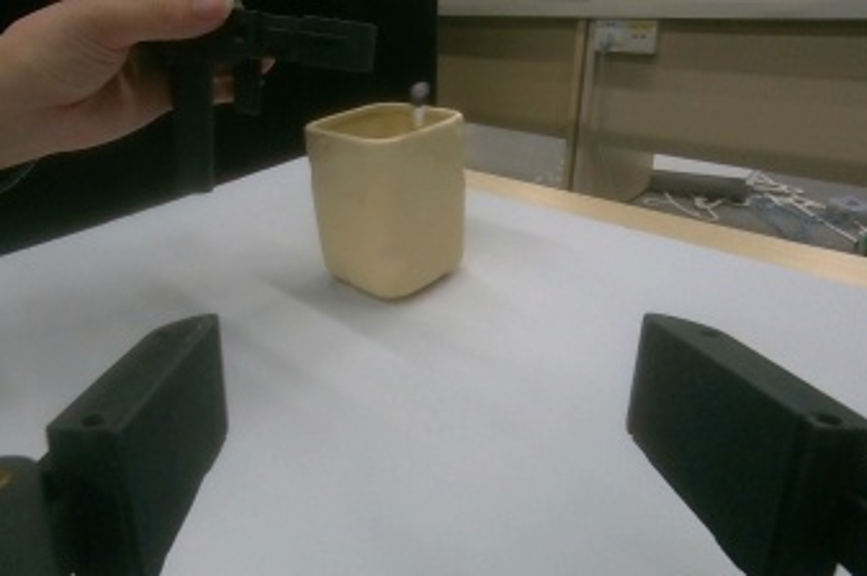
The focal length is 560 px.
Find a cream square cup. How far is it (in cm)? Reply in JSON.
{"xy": [387, 163], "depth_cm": 32.4}
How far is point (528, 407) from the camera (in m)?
0.286
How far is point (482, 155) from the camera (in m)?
2.296
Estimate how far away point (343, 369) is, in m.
0.324
